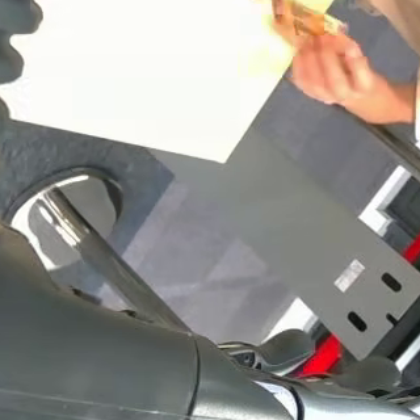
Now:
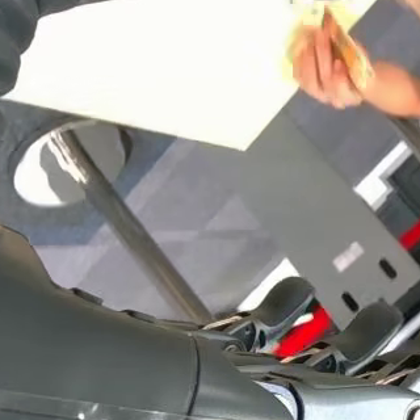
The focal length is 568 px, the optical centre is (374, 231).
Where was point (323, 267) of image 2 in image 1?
[326, 291]
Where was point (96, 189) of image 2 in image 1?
[91, 247]
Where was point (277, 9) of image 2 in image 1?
[240, 7]
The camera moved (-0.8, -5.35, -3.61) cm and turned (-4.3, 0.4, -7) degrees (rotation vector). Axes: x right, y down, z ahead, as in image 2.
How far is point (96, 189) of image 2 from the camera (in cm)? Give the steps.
Same point in image 1: (91, 247)
Lens distortion: small
Corrected for the turn = (91, 247) rotated by (4.3, -0.4, 7) degrees = (88, 169)
Parallax in y = 169 - 189 = -20 px
Pixels from centre = 169 - 231 = -62 px
Depth = (focal length * move down - pixels from centre * move ahead) / parallax = (568 * (-5.35) - (-62) * (-3.61)) / (-20) = (-3038.8 - 223.82) / (-20) = -3262.62 / (-20) = 163.1 cm
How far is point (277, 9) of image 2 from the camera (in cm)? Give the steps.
Same point in image 1: (240, 7)
Lens distortion: small
Corrected for the turn = (240, 7) rotated by (4.3, -0.4, 7) degrees = (263, -60)
Parallax in y = -60 - 9 = -69 px
Pixels from centre = -60 - 231 = -291 px
Depth = (focal length * move down - pixels from centre * move ahead) / parallax = (568 * (-5.35) - (-291) * (-3.61)) / (-69) = (-3038.8 - 1050.51) / (-69) = -4089.31 / (-69) = 59.3 cm
